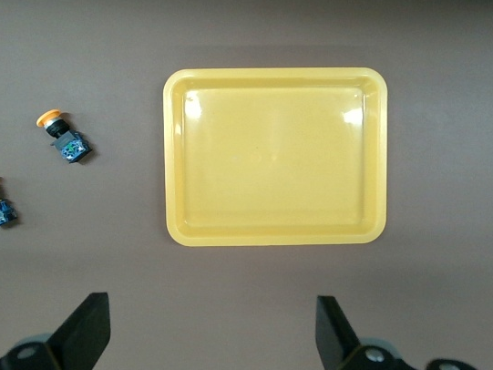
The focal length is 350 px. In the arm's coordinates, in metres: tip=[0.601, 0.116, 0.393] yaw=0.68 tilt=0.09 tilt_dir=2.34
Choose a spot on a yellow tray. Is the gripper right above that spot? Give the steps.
Yellow tray: at (272, 75)
Spot straight below the gripper: (232, 206)
Gap right in the image ≈ 0.064 m
Gap up in the image ≈ 0.198 m
Image right, in the arm's axes = (cos(yaw), sin(yaw)) = (cos(0.68), sin(0.68)) = (0.778, 0.629)
Image up, in the arm's axes = (-sin(yaw), cos(yaw)) = (-0.629, 0.778)
Move = gap right × image right + gap up × image up = 0.064 × (0.778, 0.629) + 0.198 × (-0.629, 0.778) = (-0.075, 0.194) m
New position = tip + move = (0.601, 0.116) + (-0.075, 0.194) = (0.526, 0.310) m
Length of the move = √((-0.075)² + 0.194²) = 0.208 m
Lined up (within 0.02 m)? 0.208 ≥ 0.02, so no
